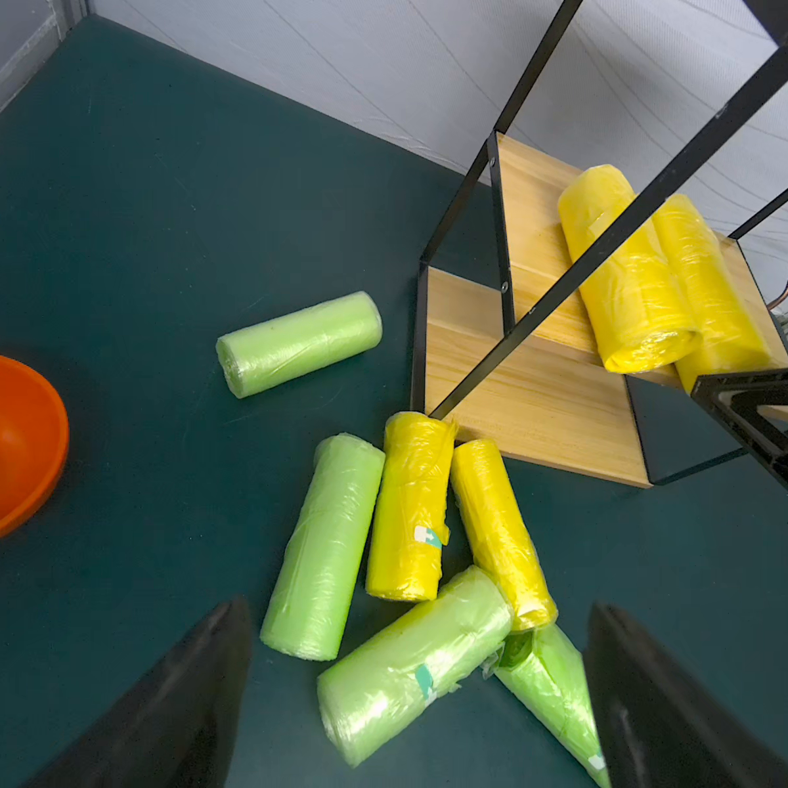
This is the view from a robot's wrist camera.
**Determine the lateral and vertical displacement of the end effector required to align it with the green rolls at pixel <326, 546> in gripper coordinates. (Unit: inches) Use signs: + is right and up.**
-2.6, -5.6

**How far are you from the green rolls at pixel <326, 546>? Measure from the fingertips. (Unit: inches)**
8.8

